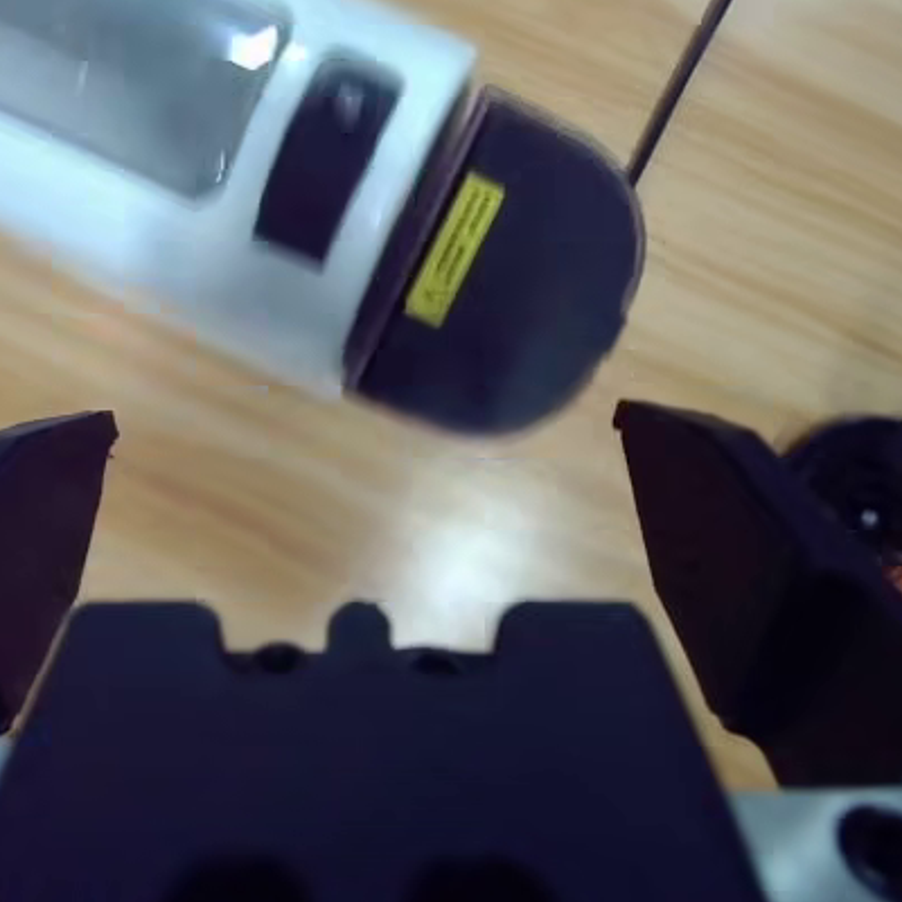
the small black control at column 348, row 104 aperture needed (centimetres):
2.0
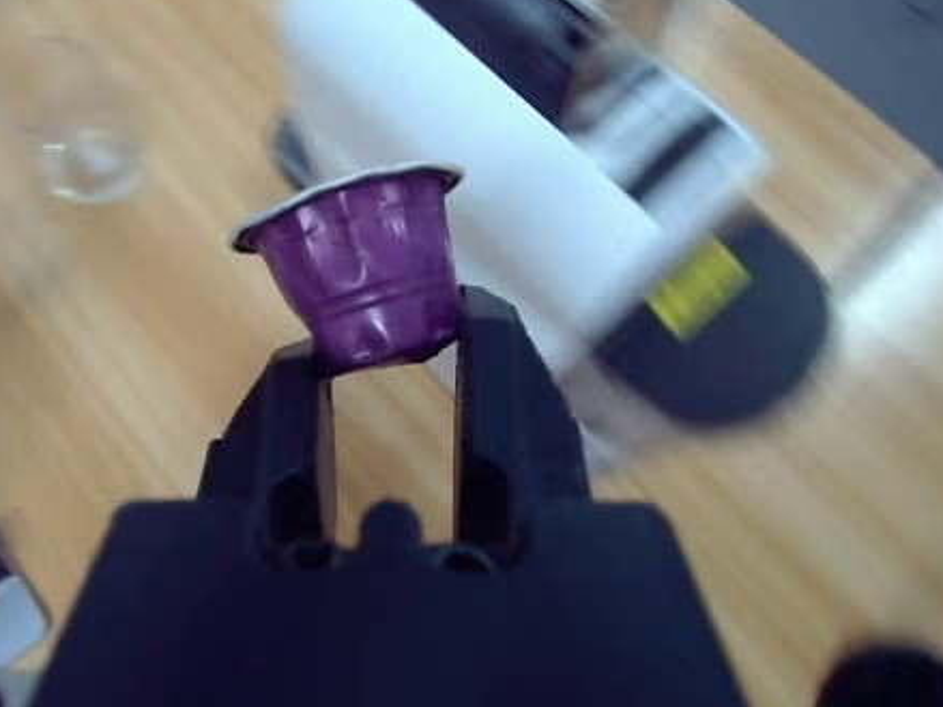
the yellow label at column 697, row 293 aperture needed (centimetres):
2.3
